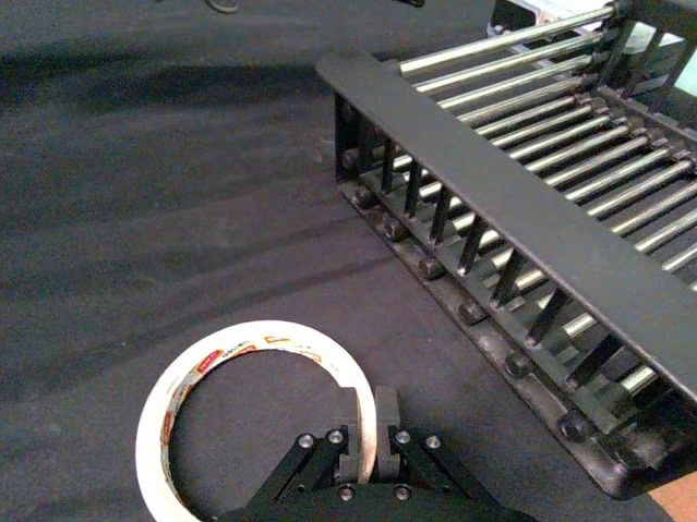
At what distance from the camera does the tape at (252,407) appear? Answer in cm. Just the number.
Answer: 18.5
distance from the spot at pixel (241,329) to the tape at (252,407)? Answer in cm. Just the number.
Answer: 3.4
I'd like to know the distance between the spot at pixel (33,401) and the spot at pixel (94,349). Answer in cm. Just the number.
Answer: 3.1
